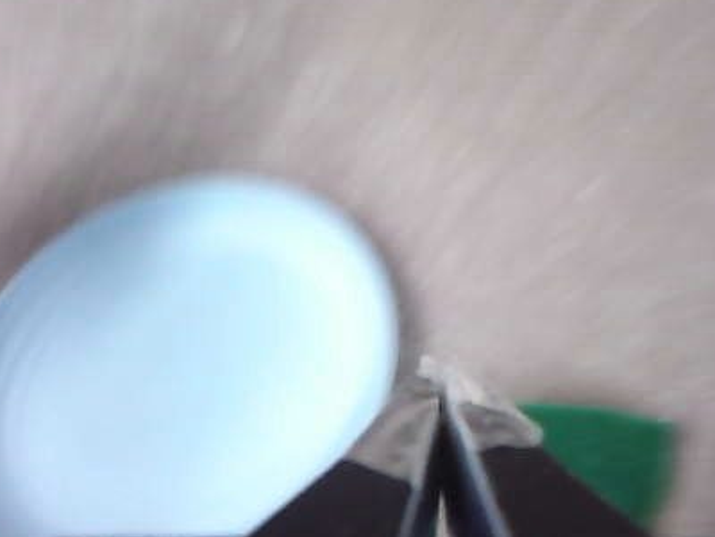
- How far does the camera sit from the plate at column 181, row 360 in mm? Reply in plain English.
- I'd say 393 millimeters.
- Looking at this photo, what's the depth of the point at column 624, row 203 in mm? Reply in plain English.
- Roughly 397 millimeters from the viewpoint.
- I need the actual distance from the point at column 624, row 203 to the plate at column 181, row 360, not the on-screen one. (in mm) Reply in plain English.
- About 230 millimeters.
